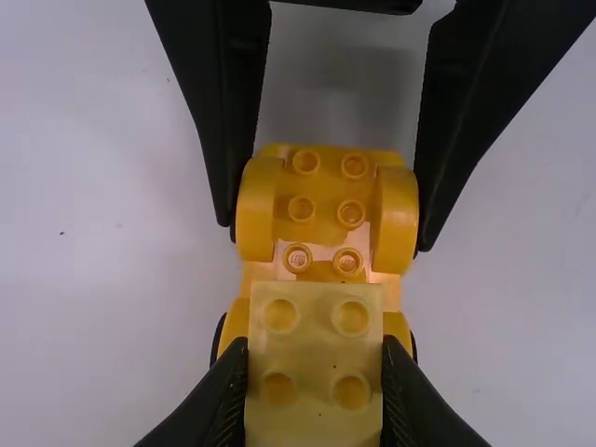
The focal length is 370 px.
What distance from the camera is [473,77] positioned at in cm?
8.1

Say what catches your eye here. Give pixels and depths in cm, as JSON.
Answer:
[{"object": "pale yellow four-stud brick", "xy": [317, 317], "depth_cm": 8.8}]

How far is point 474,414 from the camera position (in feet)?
0.41

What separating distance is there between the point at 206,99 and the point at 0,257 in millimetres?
113

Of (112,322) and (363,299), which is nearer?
(363,299)

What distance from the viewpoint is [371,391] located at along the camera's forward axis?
8.4 centimetres

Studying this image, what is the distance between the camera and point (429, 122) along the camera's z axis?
96 mm

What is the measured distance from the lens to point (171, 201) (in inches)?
5.57

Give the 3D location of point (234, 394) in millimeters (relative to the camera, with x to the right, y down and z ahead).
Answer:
(-15, 35, 75)

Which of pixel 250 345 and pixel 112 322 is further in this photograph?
pixel 112 322

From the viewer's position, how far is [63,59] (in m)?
0.15

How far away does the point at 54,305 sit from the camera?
0.14m

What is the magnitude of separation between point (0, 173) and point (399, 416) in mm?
171

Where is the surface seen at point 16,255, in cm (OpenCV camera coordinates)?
(-11.2, 1.1, 13.9)

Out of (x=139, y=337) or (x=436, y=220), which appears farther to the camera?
(x=139, y=337)

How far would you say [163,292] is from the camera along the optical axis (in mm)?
135

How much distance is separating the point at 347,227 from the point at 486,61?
0.05 metres

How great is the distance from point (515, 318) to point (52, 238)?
0.18 m
